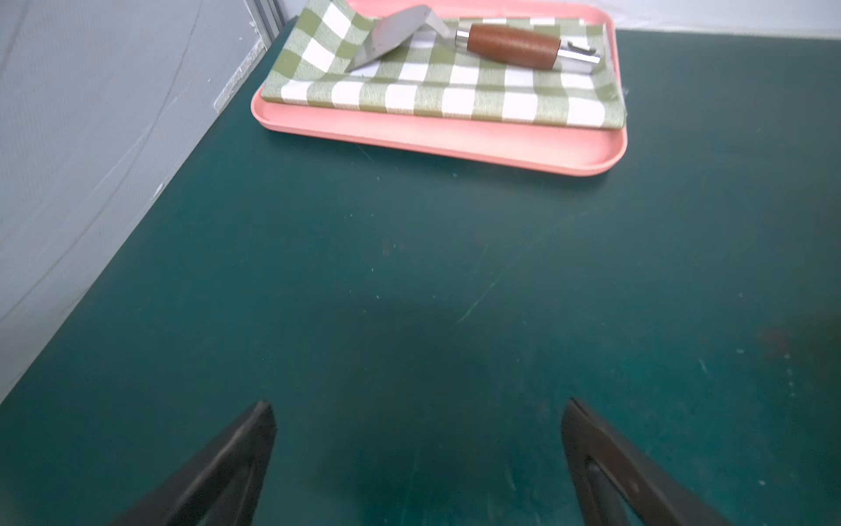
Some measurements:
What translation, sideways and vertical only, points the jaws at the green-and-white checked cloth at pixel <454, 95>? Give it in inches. right by 1.1, up by 3.5
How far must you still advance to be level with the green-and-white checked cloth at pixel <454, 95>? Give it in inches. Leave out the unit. 7.3
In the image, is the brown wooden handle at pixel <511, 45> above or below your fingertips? Above
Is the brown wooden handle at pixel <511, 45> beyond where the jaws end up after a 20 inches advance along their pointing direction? No
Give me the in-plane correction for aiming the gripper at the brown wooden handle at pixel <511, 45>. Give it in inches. right by 3.2, up by 4.9
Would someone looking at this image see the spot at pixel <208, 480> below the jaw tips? Yes
